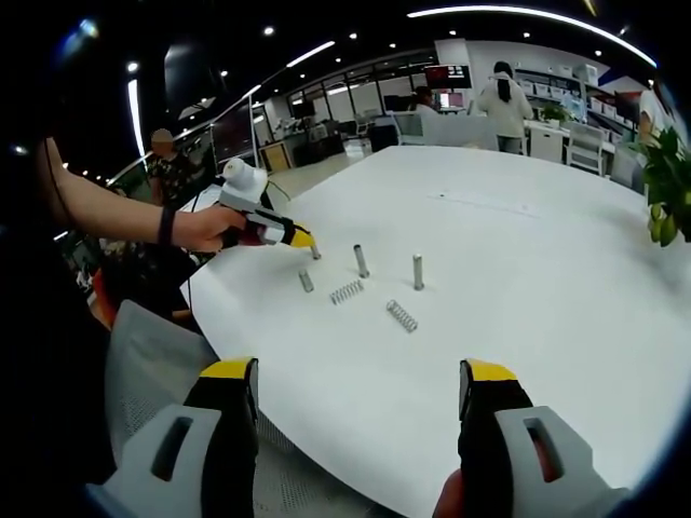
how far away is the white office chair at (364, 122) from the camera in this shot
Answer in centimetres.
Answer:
Looks like 479.6 centimetres.
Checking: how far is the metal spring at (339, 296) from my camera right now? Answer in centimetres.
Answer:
Somewhere near 34.6 centimetres.
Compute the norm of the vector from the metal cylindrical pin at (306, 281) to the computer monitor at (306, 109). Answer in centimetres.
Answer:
Roughly 577.6 centimetres.
